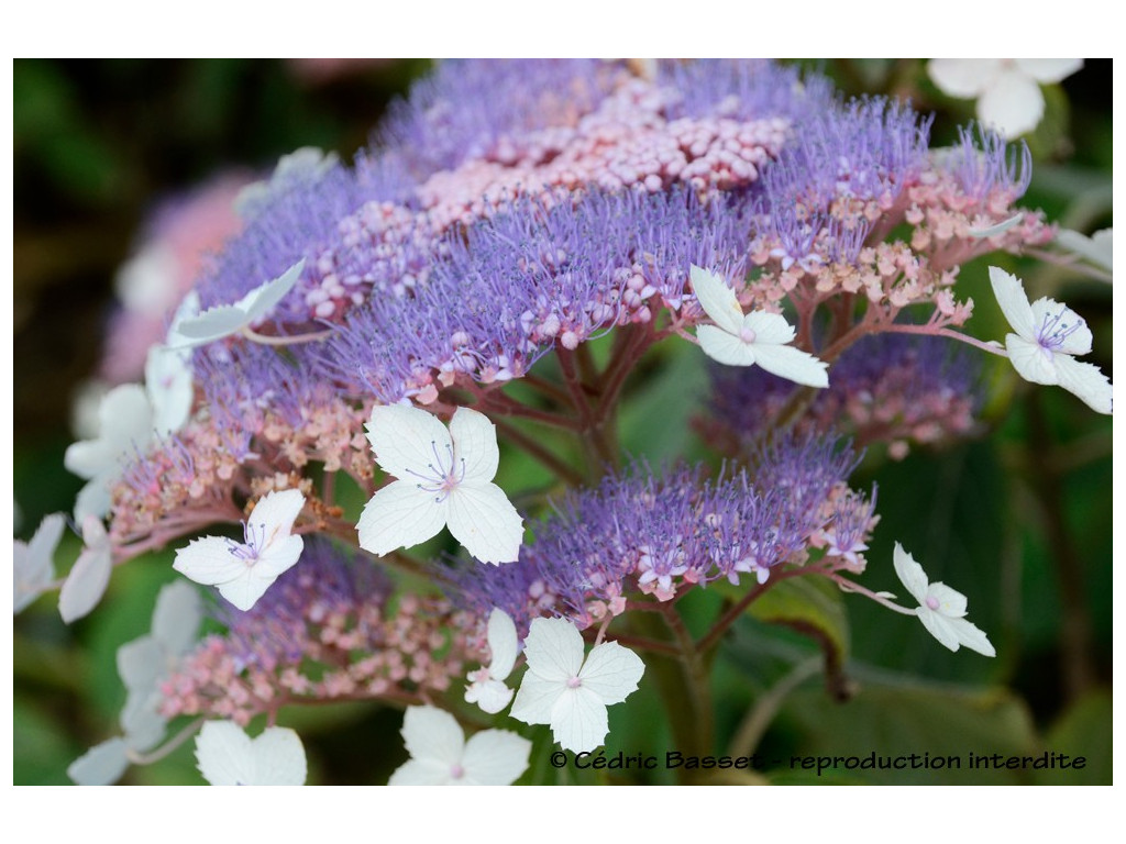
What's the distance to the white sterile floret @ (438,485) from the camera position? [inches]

The white sterile floret @ (438,485) sits about 11.1 inches away.

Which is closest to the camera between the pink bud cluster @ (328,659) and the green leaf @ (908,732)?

The pink bud cluster is nearer.

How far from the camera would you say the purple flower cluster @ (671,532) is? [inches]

11.4 inches, roughly.

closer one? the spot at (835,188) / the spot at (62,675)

The closer one is the spot at (835,188).

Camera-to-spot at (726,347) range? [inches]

The spot at (726,347) sits about 11.0 inches away.

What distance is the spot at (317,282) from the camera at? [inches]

Looks like 12.3 inches.

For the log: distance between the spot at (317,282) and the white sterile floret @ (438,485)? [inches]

I'd say 2.0 inches.

